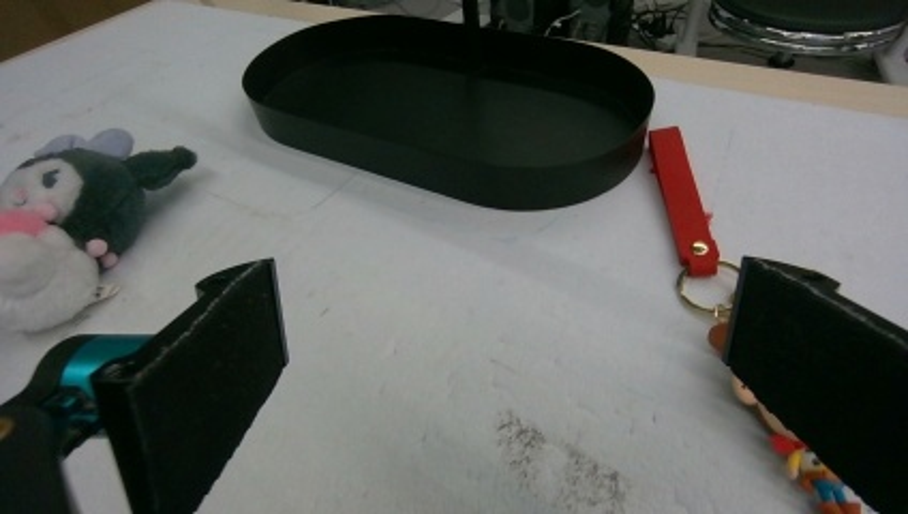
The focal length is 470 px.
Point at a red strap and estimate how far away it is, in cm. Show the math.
Position in the image: (694, 245)
Edges: (666, 207), (699, 198)
Size in pixels = sqrt((699 - 666)**2 + (207 - 198)**2) = 34 px
Physical size ~ 1.7 cm
Distance from the camera = focal length * physical size / size in pixels = 470 * 1.7 / 34 = 23.5 cm
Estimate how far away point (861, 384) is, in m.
0.066
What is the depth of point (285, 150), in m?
0.318
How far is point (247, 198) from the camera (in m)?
0.286
